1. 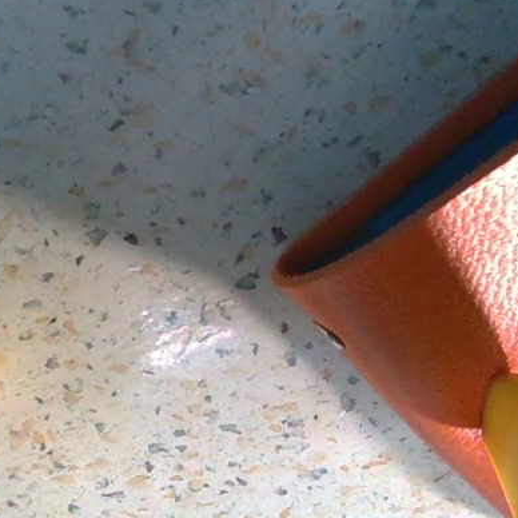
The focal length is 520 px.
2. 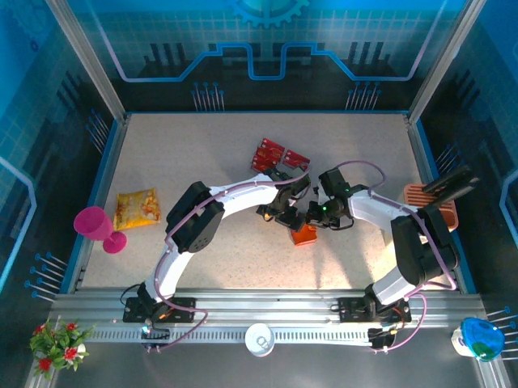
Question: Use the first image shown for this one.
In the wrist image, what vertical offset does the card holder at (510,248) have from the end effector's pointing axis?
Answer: Go 0.034 m up.

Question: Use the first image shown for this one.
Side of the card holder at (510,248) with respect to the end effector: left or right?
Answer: Should be right.

